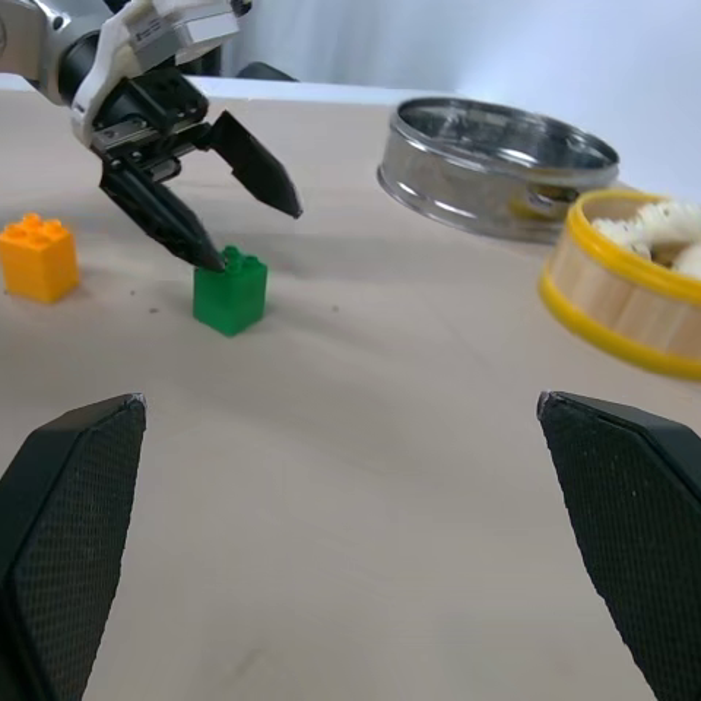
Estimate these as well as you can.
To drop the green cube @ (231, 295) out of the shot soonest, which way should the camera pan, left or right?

Right

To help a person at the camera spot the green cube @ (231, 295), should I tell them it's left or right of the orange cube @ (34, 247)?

Right

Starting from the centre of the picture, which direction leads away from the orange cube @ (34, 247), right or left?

Right

